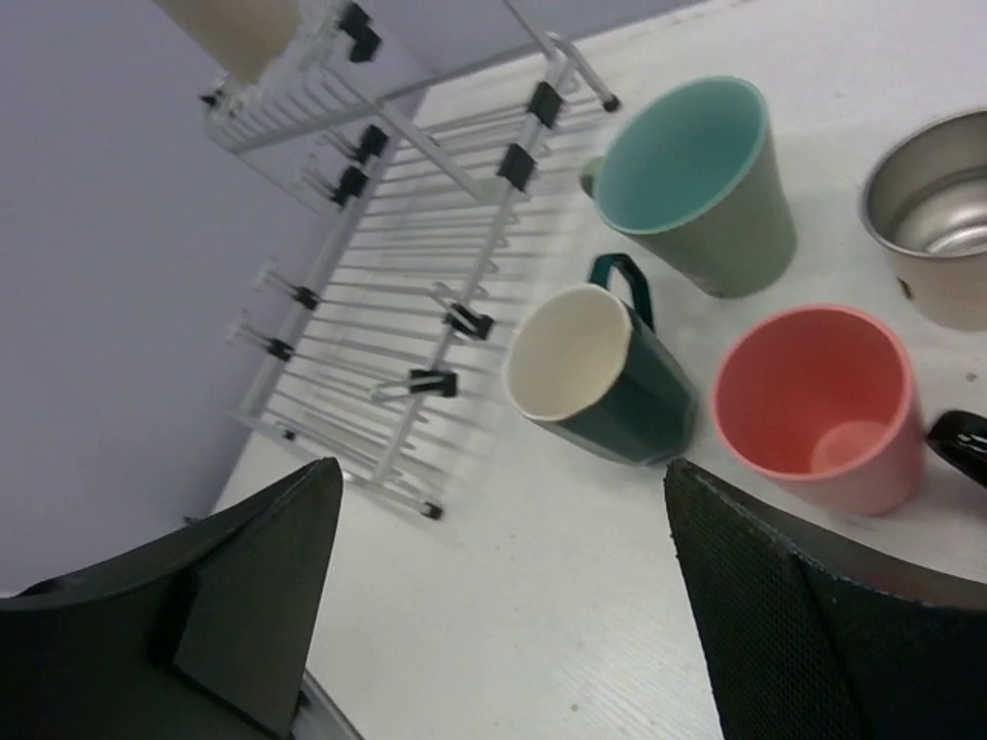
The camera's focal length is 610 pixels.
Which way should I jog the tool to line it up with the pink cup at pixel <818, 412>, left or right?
right
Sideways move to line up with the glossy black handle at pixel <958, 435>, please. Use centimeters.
right by 18.5 cm
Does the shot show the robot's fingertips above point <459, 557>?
yes
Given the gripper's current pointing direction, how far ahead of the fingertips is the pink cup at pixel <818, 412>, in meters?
0.108 m
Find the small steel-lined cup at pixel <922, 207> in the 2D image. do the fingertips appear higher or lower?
lower
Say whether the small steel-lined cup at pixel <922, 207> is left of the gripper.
no
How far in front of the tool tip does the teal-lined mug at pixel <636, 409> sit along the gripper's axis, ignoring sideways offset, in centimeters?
11.5 cm
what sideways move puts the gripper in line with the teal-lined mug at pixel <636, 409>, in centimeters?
right by 7.1 cm
